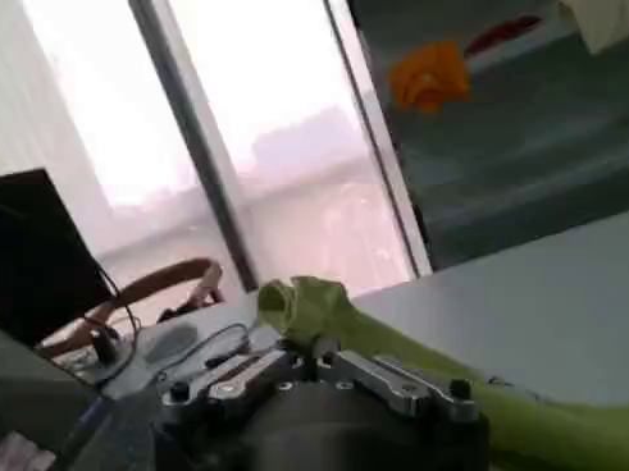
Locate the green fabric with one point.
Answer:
[305, 307]

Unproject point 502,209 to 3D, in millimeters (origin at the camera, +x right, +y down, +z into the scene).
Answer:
(488, -68, 1142)

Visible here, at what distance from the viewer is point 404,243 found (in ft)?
5.83

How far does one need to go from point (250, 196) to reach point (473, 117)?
2.962ft

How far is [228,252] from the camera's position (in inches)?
73.85

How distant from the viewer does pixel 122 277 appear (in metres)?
1.95

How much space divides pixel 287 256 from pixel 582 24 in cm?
124.1

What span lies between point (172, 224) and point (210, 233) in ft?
0.60

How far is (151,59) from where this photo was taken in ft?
5.57

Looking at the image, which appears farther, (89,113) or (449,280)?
(89,113)

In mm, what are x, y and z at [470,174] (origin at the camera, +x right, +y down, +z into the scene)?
(532, -208, 1497)

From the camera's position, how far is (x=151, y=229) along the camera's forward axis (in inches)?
74.44

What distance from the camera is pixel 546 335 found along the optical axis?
0.41m

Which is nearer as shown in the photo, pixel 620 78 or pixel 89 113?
pixel 620 78

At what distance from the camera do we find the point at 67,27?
1.71 metres

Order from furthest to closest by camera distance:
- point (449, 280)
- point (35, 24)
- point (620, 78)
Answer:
1. point (35, 24)
2. point (620, 78)
3. point (449, 280)

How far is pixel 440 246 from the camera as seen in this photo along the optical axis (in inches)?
60.34

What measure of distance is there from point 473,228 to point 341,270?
1.867 feet
